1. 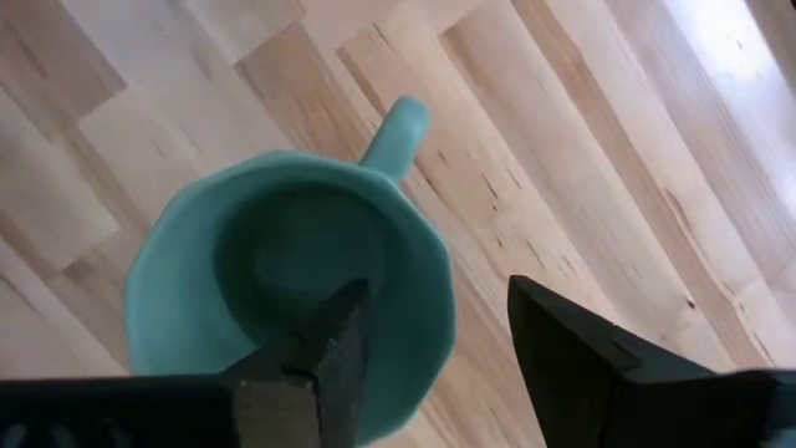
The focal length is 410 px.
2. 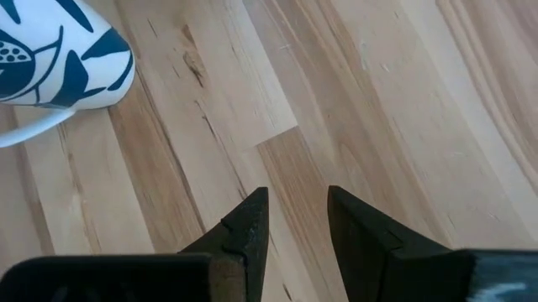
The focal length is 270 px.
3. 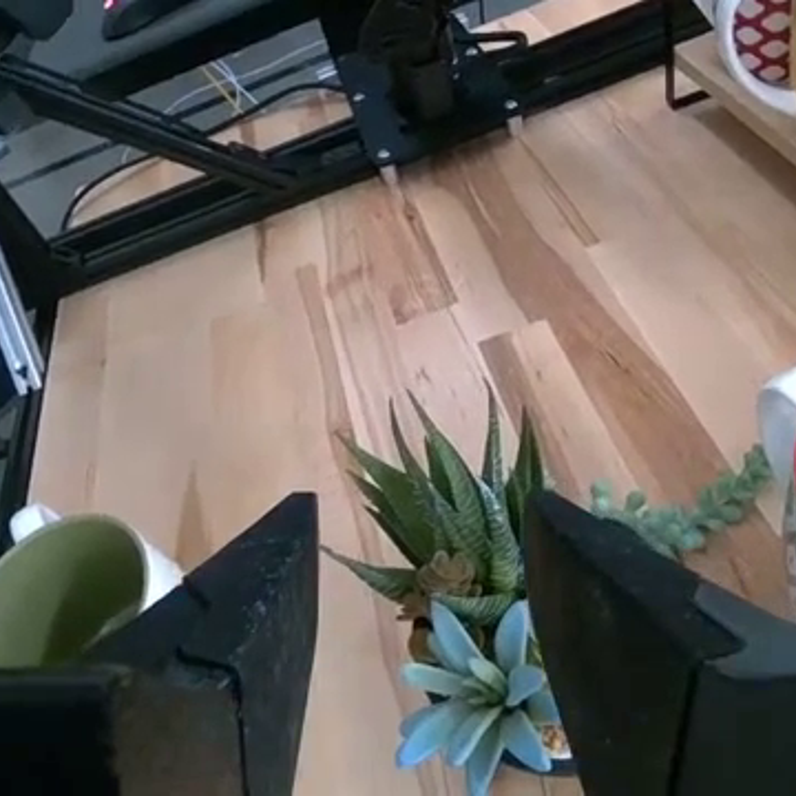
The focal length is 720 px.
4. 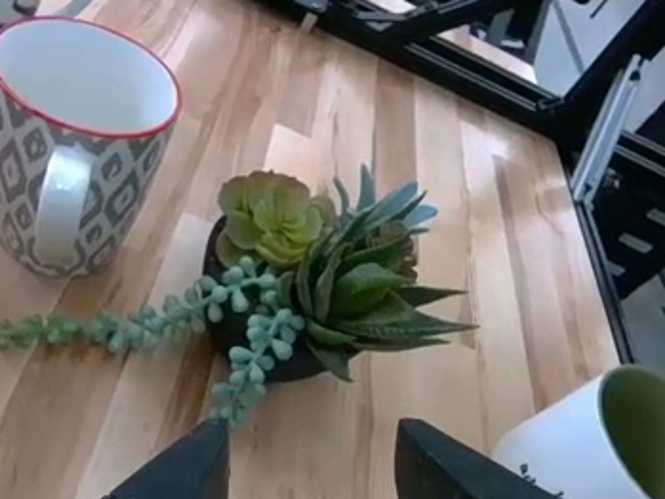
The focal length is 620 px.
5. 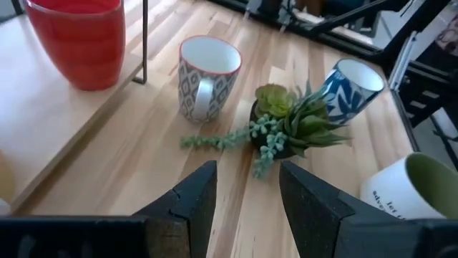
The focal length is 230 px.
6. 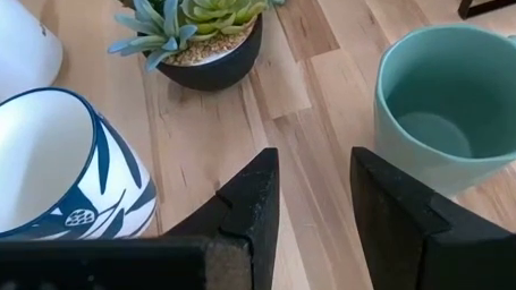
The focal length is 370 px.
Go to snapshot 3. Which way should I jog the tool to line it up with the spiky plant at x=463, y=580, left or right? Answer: right
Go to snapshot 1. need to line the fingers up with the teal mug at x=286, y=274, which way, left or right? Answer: left
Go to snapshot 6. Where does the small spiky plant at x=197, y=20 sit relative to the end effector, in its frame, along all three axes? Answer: left 0.074 metres, then up 0.016 metres, then forward 0.176 metres
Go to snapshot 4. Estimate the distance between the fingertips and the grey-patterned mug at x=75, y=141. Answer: approx. 0.193 metres
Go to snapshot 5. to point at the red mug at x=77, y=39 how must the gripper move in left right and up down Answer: left 0.160 metres, then up 0.063 metres
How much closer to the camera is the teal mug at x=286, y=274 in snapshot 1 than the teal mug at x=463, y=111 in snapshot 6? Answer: 0.069 metres
